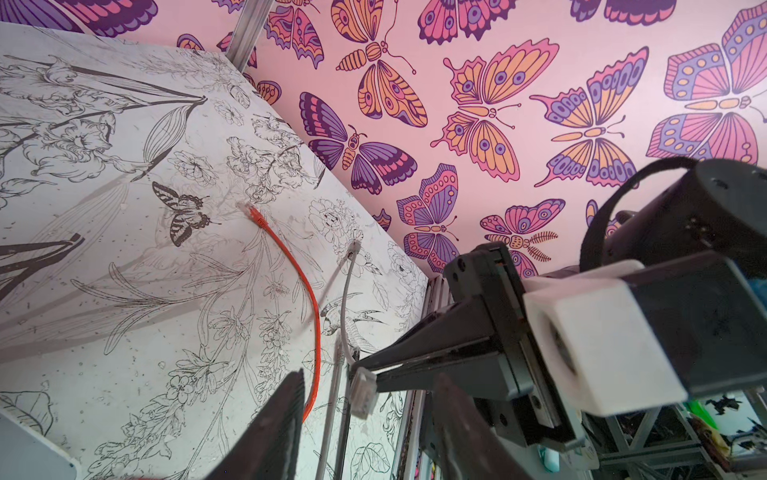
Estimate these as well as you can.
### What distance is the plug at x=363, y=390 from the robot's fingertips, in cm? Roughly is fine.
The gap is 5 cm.

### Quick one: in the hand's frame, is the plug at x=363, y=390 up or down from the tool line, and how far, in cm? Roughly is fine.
It's 4 cm down in the gripper's frame.

